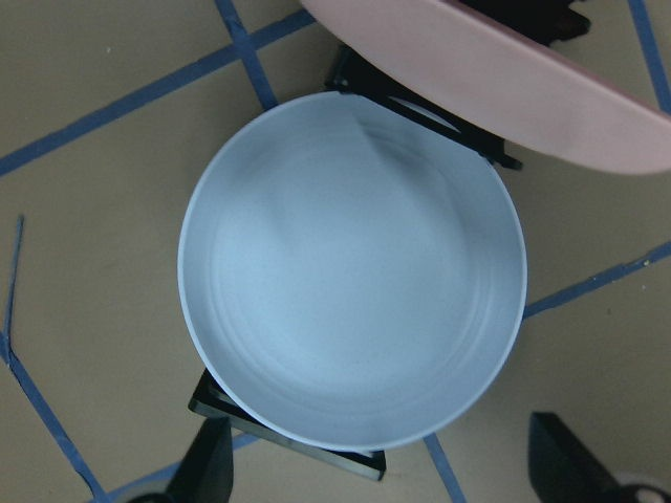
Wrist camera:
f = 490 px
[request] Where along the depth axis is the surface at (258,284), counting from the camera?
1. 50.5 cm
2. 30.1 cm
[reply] 2. 30.1 cm
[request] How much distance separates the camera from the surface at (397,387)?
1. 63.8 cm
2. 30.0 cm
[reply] 2. 30.0 cm
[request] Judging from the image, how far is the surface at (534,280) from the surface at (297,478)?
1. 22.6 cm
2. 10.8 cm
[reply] 1. 22.6 cm
